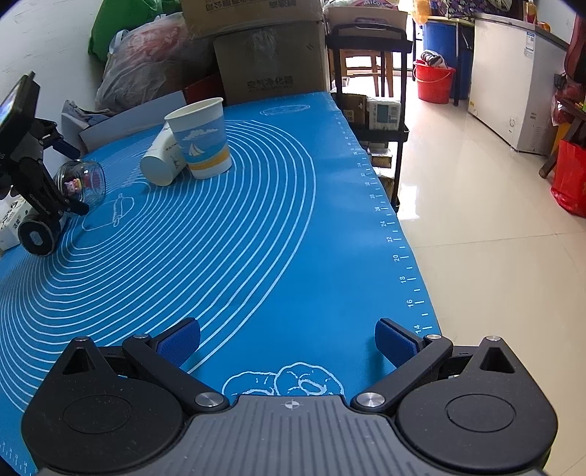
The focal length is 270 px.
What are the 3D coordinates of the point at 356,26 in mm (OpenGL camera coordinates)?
(145, 528, -447)

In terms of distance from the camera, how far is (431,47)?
1.49 metres

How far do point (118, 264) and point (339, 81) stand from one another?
609 mm

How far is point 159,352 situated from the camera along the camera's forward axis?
9.2 cm

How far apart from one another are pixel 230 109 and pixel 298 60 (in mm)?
188

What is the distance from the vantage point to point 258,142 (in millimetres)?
360

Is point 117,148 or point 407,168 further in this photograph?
point 407,168

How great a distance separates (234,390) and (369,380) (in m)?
0.08

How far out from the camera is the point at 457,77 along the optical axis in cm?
151.2

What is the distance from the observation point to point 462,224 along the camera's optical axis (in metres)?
0.84

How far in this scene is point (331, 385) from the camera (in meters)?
0.14

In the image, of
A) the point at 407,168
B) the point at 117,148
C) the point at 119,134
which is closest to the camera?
the point at 117,148

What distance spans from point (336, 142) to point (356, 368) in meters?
0.28

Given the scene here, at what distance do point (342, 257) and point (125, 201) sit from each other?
29.8cm

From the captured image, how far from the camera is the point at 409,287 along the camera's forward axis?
0.578 ft

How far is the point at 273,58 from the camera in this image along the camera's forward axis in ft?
1.60

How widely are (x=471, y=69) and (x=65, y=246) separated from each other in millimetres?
2572

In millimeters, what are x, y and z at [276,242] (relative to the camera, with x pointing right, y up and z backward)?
(-13, 12, -222)

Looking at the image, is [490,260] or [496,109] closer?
[490,260]

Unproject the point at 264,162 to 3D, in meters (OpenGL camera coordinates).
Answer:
(-0.034, 0.114, -0.315)

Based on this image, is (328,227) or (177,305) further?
(328,227)

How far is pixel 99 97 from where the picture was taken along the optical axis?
1.698ft

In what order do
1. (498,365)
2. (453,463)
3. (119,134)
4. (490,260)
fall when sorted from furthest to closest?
1. (490,260)
2. (119,134)
3. (498,365)
4. (453,463)
